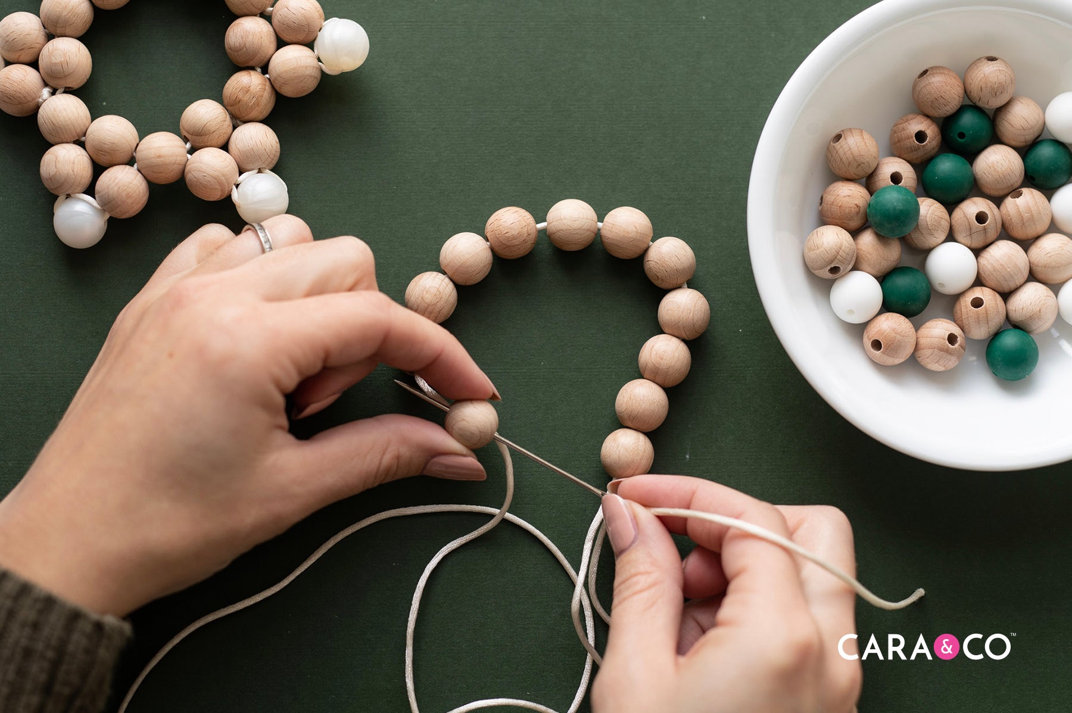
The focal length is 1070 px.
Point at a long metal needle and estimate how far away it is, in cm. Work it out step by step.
Pixel: (510, 443)
Opposite edges: (395, 380), (605, 494)
Size in pixels = √((605 − 395)² + (494 − 380)²) = 239 px
Actual size ≈ 6.8 cm
Distance = focal length × actual size ÷ size in pixels = 1070 × 6.8 ÷ 239 = 30.4 cm
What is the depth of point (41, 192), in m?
0.327
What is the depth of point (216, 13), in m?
0.332
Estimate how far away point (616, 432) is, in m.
0.314
